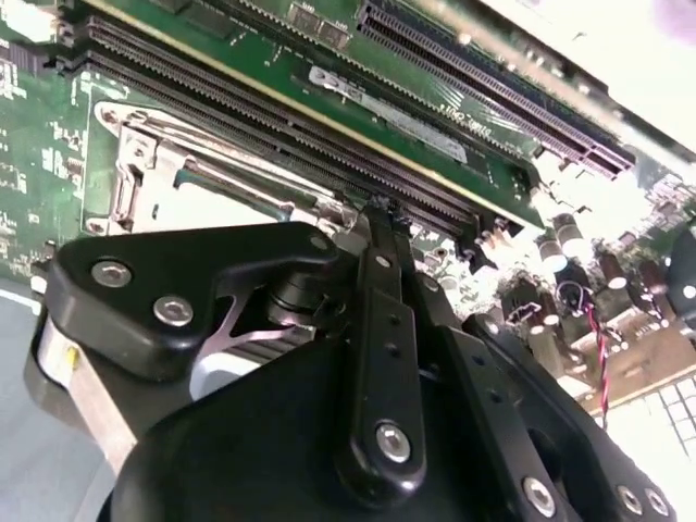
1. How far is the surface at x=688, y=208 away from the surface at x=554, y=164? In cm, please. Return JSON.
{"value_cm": 5.2}
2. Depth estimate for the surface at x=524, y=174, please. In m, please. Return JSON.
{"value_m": 0.132}
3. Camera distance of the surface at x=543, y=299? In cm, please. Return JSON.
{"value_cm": 17.6}
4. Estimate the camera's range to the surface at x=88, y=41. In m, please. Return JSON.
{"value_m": 0.118}
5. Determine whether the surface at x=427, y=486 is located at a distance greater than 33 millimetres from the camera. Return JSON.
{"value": true}
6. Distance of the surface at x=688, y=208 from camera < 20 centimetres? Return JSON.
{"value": true}
